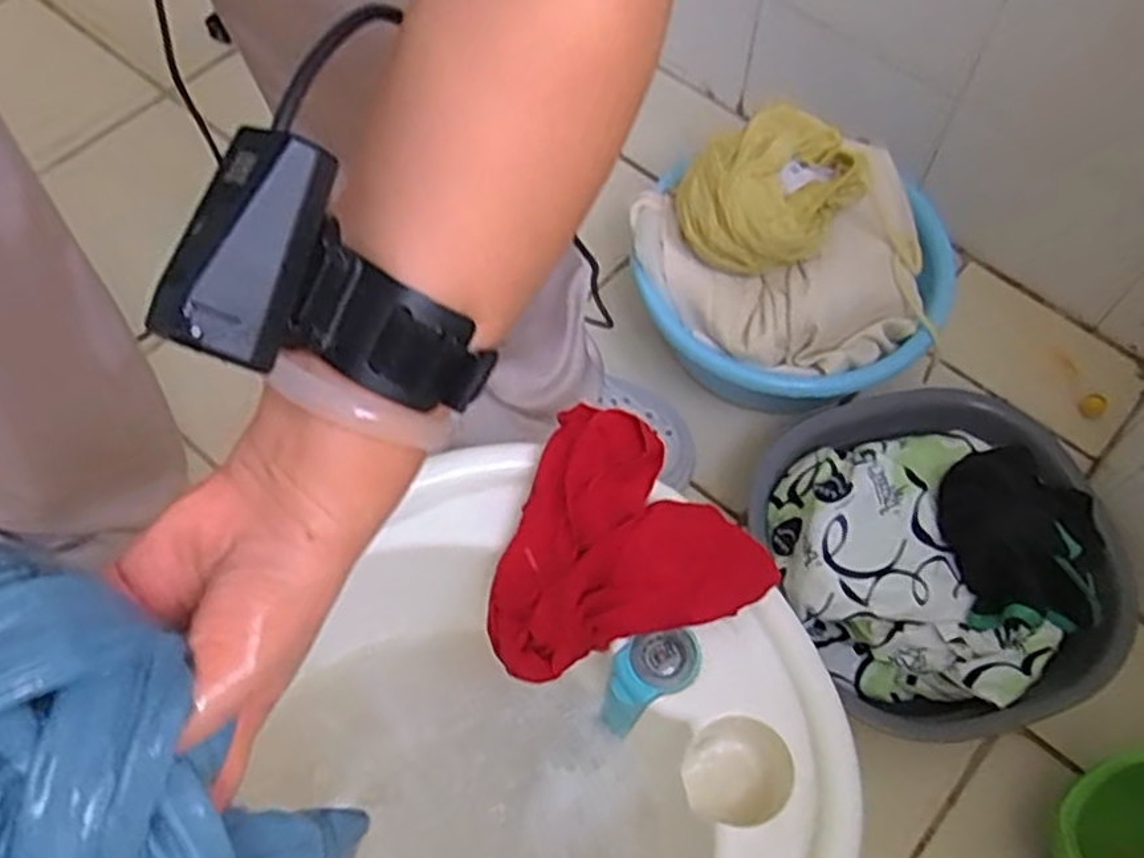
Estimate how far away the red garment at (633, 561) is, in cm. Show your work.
Endpoints: (491, 581), (778, 579)
Actual size ≈ 20.2 cm
Apparent size = √((778 - 491)² + (581 - 579)²) = 287 px
Focal length ≈ 830 px
Depth = focal length × actual size / apparent size = 830 × 20.2 / 287 = 58.4 cm
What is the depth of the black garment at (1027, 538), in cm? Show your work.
Endpoints: (999, 446), (999, 613)
Actual size ≈ 13.4 cm
Apparent size = 613 - 446 = 167 px
Depth = focal length × actual size / apparent size = 830 × 13.4 / 167 = 66.6 cm
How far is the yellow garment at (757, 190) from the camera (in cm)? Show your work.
Endpoints: (823, 121), (703, 263)
Actual size ≈ 16.9 cm
Apparent size = √((823 - 703)² + (263 - 121)²) = 186 px
Depth = focal length × actual size / apparent size = 830 × 16.9 / 186 = 75.4 cm
